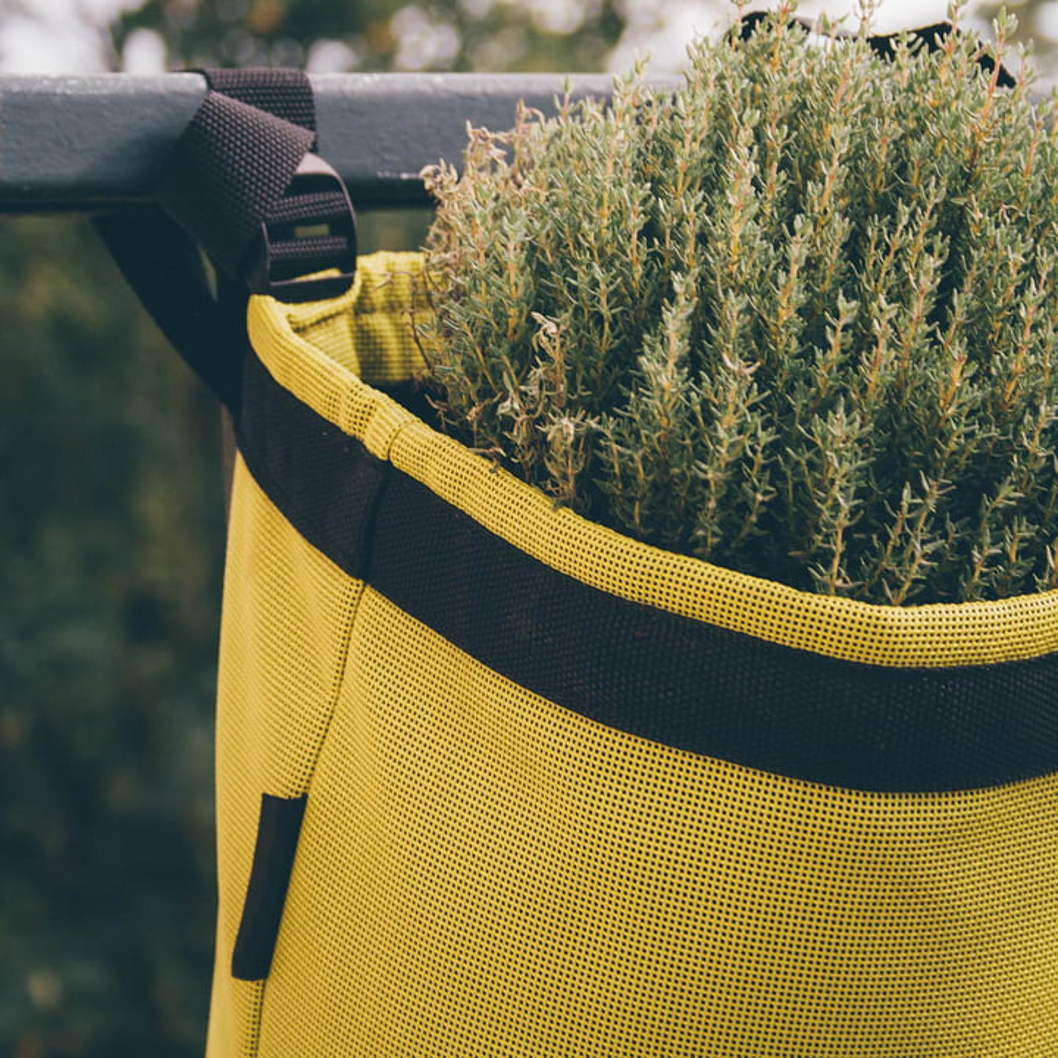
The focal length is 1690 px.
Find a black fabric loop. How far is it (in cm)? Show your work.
Position in the image: (216, 216)
Opposite edges: (178, 351), (263, 69)
Apparent span = √((263 − 178)² + (351 − 69)²) = 295 px
Real span ≈ 10.5 cm
Depth = focal length × real span ÷ apparent span = 1690 × 10.5 ÷ 295 = 60.2 cm
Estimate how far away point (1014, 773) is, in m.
0.49
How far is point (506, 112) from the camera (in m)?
0.66
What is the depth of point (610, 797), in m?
0.50
